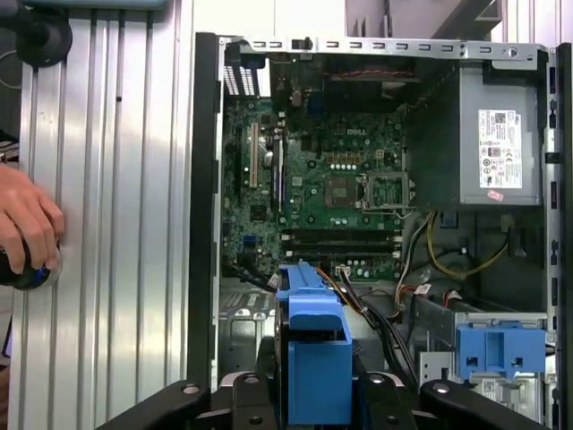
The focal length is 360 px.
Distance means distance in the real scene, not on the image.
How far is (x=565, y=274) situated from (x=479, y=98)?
0.617ft

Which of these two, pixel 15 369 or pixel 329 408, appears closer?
pixel 329 408

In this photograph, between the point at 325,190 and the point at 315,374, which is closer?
the point at 315,374

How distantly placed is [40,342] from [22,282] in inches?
3.84

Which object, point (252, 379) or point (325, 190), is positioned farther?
point (325, 190)

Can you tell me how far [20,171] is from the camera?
487 millimetres

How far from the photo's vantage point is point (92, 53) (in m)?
0.50

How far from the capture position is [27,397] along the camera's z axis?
0.48 m

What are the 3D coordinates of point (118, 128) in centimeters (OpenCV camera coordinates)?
(-23.9, -13.1, 50.5)

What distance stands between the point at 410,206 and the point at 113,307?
0.43 m

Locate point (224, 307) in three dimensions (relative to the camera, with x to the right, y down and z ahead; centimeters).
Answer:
(-6.4, 9.2, 37.4)

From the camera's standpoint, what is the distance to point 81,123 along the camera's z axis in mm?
500

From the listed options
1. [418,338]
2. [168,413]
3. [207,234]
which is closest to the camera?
[168,413]

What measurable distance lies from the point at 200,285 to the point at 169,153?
0.826ft

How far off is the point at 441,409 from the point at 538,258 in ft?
1.02

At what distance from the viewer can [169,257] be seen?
499 millimetres

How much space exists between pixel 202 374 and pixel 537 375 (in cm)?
31.5

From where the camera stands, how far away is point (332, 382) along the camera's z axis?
12.0cm

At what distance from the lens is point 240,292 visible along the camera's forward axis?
0.47 m

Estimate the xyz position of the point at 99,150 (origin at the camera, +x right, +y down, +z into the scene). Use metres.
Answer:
(-0.263, -0.100, 0.500)

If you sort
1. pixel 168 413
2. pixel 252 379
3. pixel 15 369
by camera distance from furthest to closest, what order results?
pixel 15 369 > pixel 252 379 > pixel 168 413

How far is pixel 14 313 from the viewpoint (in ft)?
1.60

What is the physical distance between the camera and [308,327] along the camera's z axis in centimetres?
12.2
